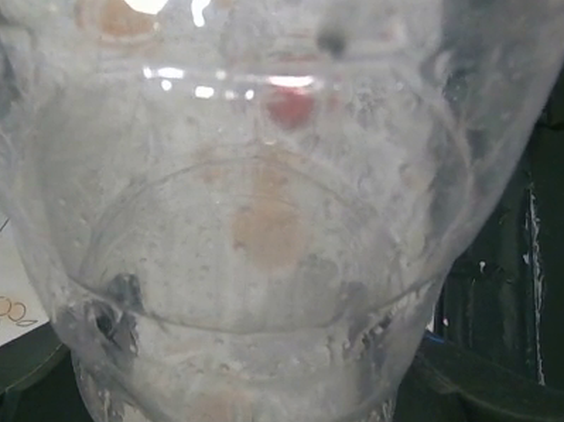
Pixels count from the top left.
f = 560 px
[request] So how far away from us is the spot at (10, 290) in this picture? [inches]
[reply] Looks like 10.4 inches.
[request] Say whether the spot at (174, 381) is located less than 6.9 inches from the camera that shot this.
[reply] Yes
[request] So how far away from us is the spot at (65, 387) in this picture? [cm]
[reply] Close to 8.9 centimetres.
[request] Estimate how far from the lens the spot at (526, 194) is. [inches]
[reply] 15.7 inches, roughly.
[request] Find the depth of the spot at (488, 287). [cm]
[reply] Close to 35.6 centimetres.
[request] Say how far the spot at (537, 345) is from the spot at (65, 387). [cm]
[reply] 32.3 centimetres or so.
